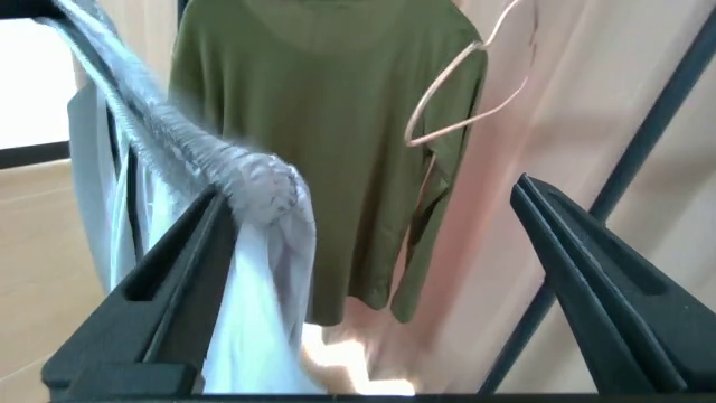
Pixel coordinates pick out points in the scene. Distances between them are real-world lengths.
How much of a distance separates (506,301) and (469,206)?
8.69 inches

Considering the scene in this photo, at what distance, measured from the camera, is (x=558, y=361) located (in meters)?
0.73

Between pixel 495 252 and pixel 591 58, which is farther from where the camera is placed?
pixel 495 252

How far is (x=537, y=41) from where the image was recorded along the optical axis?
1.742 feet

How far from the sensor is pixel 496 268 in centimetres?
71.8

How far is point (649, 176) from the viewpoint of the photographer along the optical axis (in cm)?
53.5

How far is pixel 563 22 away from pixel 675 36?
131 millimetres

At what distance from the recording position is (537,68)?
546mm

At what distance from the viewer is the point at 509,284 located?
71.8 cm

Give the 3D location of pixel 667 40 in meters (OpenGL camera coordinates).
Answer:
(0.402, 0.204, -0.465)

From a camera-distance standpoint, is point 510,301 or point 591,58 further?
point 510,301

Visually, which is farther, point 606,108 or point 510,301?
point 510,301

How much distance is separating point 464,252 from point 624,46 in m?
0.42

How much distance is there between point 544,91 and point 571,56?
0.06m

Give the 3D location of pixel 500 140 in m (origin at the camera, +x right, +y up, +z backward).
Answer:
(0.245, 0.100, -0.613)

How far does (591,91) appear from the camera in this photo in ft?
1.73

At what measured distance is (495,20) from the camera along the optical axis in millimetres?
543

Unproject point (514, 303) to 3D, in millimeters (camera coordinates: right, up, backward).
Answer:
(321, -209, -731)

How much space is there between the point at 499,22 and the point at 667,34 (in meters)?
0.21

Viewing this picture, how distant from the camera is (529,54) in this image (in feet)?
1.78

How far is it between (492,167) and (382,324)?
499mm
